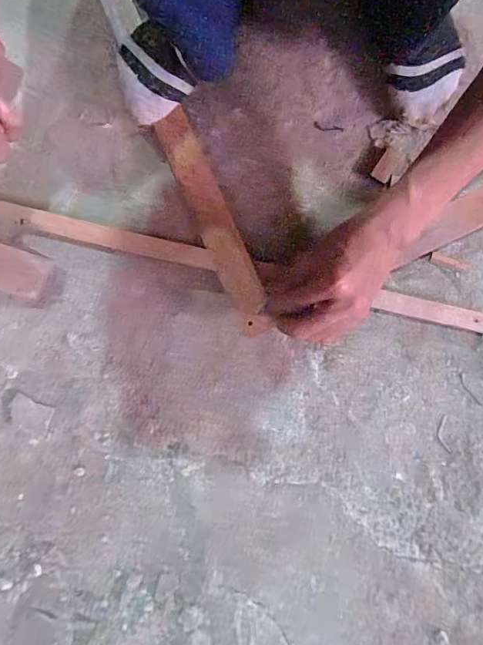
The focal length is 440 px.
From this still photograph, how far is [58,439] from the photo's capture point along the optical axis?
493 mm

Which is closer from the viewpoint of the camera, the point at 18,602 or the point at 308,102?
the point at 308,102

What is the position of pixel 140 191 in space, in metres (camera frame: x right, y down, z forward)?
(-0.103, -0.144, 0.471)

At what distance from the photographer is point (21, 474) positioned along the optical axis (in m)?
0.498

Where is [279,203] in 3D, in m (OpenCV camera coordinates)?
(0.042, -0.130, 0.452)

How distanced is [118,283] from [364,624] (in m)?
0.379

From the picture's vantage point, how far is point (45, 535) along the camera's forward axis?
49.7 cm

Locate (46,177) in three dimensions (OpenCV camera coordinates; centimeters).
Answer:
(-20.6, -16.4, 49.7)

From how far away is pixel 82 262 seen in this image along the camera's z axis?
0.484m

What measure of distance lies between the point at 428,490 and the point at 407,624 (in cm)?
10.5

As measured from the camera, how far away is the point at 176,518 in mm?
469

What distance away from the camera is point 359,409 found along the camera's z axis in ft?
1.451

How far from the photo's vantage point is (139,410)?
0.481 metres

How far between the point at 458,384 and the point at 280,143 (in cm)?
31.0

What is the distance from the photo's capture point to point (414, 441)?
1.422 ft

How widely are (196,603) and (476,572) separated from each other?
24.8 cm

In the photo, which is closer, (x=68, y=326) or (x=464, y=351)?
(x=464, y=351)

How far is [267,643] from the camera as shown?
1.464 ft

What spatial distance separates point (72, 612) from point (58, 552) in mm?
52

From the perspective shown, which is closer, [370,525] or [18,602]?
[370,525]

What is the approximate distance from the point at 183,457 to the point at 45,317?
19.7cm
